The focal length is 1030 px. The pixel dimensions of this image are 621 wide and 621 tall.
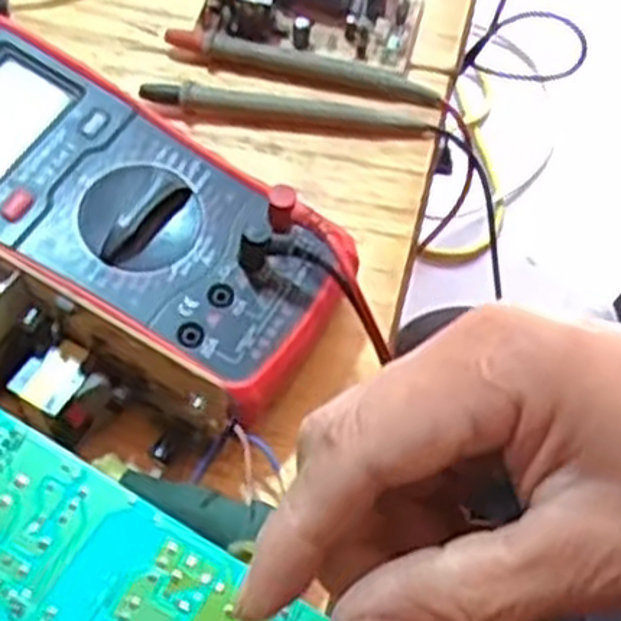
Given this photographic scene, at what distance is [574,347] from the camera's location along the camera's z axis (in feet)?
0.765

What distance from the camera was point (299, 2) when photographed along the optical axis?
0.473m

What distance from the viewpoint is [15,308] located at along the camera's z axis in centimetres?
36.2

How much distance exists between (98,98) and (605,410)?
251 mm

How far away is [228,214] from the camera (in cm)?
38.9

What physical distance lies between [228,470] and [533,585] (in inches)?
6.99

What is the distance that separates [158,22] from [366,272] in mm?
159

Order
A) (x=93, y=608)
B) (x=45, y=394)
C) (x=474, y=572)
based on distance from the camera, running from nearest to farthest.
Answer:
(x=474, y=572) → (x=93, y=608) → (x=45, y=394)

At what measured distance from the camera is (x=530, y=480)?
0.781ft

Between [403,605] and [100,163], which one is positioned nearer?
[403,605]

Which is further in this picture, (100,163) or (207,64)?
(207,64)

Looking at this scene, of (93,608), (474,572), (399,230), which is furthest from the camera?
(399,230)

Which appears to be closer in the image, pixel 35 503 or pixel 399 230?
pixel 35 503

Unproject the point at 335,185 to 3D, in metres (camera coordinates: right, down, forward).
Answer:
(0.011, -0.054, 0.446)

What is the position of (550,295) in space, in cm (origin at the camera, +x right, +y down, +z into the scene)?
(25.2, -1.6, 107.0)

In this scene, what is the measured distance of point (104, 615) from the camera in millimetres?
320

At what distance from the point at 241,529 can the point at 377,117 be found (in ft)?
0.655

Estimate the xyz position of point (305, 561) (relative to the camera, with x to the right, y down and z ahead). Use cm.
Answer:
(-0.1, 5.8, 24.0)

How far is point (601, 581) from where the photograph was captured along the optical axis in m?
0.227

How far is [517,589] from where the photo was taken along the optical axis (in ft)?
0.747

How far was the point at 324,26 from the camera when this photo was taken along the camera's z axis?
0.473 metres

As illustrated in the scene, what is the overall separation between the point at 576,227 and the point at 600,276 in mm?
61

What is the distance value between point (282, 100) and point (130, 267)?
0.409 ft
